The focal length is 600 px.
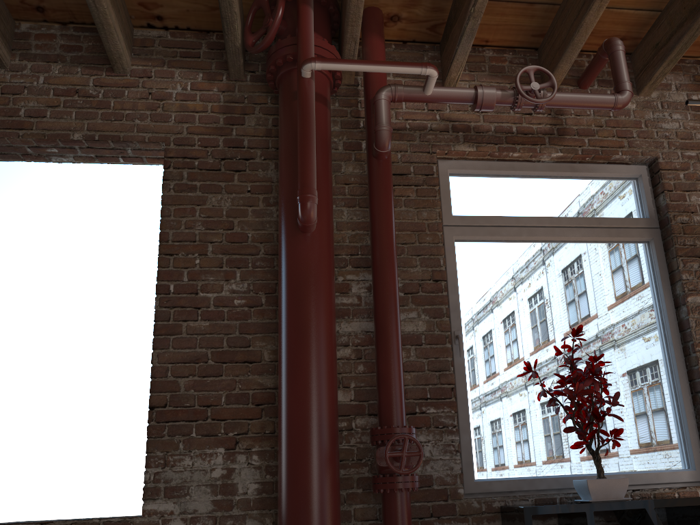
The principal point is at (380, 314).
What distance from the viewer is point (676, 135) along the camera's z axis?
3.51 metres

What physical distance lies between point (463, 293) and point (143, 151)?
6.01ft

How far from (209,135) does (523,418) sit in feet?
7.07

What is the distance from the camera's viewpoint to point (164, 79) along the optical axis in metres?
3.17

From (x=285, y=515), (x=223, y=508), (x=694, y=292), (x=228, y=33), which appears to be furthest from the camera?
(x=694, y=292)

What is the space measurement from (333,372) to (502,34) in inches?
86.3

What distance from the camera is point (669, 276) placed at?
3338mm

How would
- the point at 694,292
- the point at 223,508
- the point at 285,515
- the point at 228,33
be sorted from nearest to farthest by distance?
the point at 285,515 → the point at 223,508 → the point at 228,33 → the point at 694,292

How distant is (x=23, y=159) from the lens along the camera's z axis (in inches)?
124

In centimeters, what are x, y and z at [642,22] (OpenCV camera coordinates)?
(146, -164, 338)

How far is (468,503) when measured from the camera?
2.76 metres

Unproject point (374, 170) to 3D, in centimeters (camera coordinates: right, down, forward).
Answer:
(-3, -70, 291)

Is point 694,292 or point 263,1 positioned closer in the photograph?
point 263,1

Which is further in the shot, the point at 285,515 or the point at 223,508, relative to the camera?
the point at 223,508

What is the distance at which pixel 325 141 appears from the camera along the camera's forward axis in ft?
9.45

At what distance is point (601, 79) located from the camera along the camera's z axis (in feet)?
11.6

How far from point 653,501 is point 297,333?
168cm

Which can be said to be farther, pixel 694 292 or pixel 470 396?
pixel 694 292

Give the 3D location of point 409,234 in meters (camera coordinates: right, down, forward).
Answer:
(0.15, -0.41, 3.10)

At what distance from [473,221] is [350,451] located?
1385mm

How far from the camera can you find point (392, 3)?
3.16 metres

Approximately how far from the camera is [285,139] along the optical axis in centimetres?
286

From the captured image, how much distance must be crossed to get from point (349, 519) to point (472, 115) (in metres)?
2.22
